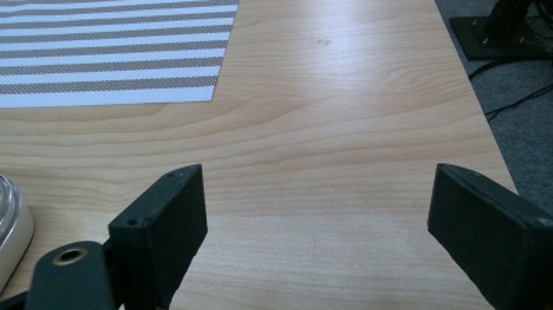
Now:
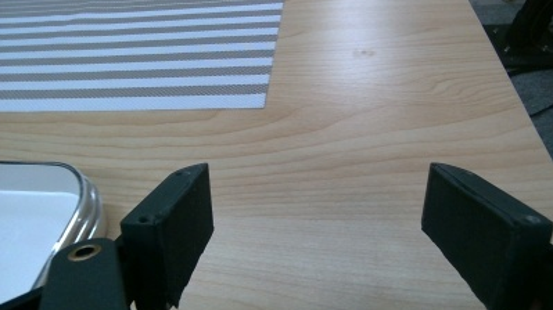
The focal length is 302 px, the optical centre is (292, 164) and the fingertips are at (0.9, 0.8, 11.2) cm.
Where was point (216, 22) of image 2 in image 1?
[169, 13]
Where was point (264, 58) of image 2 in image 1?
[216, 50]
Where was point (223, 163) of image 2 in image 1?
[164, 159]
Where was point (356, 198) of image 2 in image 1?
[299, 192]
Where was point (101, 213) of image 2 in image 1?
[21, 215]
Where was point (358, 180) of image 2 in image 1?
[302, 174]
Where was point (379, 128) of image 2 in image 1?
[328, 118]
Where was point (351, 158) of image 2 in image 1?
[297, 151]
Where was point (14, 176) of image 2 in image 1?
out of view
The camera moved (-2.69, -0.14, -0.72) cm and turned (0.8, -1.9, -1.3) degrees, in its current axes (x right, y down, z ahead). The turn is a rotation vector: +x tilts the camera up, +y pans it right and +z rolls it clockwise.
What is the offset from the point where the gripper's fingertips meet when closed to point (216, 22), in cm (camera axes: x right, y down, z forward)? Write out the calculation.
Match in image 1: (169, 13)
Lens distortion: small
With the camera's turn undone = (169, 13) rotated by (-0.8, 1.9, 1.3) degrees = (185, 18)
Shift in x = 185 − 216 = -31 px
Pixels from centre = 185 − 292 = -107 px
Depth = (focal length × move right − pixels from centre × move ahead) ÷ shift = (302 × (-2.69) − (-107) × (-0.72)) ÷ (-31) = (-812.38 − 77.04) ÷ (-31) = -889.42 ÷ (-31) = 28.7 cm
Right of the camera = (x − centre x) × depth ÷ focal length = (216 − 292) × 28.7 ÷ 302 = -7.2 cm
Down from the camera = (y − centre y) × depth ÷ focal length = (22 − 164) × 28.7 ÷ 302 = -13.5 cm
From the fingertips = (right, down, depth) − fingertips = (-7.2, -13.5, 28.7) − (0.9, 0.8, 11.2) = (-8.1, -14.3, 17.5) cm
Is that point where the fingertips would close? no
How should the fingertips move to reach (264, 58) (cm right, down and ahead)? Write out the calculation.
Match in image 1: (216, 50)
Lens distortion: small
With the camera's turn undone = (216, 50) rotated by (-0.8, 1.9, 1.3) degrees = (229, 54)
Shift in x = 229 − 264 = -35 px
Pixels from centre = 229 − 292 = -63 px
Depth = (focal length × move right − pixels from centre × move ahead) ÷ shift = (302 × (-2.69) − (-63) × (-0.72)) ÷ (-35) = (-812.38 − 45.36) ÷ (-35) = -857.74 ÷ (-35) = 24.5 cm
Right of the camera = (x − centre x) × depth ÷ focal length = (264 − 292) × 24.5 ÷ 302 = -2.3 cm
Down from the camera = (y − centre y) × depth ÷ focal length = (58 − 164) × 24.5 ÷ 302 = -8.6 cm
From the fingertips = (right, down, depth) − fingertips = (-2.3, -8.6, 24.5) − (0.9, 0.8, 11.2) = (-3.2, -9.4, 13.3) cm
Is that point where the fingertips would close? no
